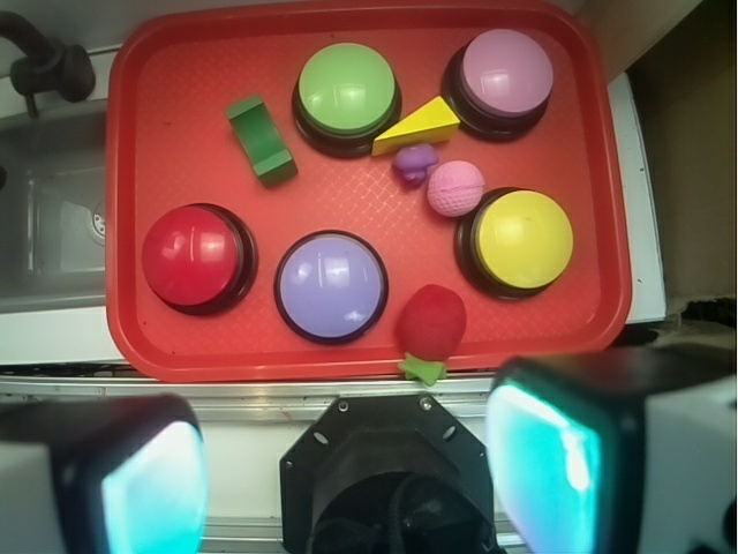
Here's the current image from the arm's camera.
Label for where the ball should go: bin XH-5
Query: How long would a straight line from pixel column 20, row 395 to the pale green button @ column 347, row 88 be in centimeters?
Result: 36.4
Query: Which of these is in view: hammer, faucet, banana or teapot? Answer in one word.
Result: faucet
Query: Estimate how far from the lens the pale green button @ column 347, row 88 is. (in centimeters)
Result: 27.5
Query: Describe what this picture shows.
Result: A tray holding five round push buttons and several small toys and blocks sits by a sink, seen from above with gripper parts at the bottom of the view.
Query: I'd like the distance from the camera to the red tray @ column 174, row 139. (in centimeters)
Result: 30.9
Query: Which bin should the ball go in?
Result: bin XH-5
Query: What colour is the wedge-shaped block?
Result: bright yellow
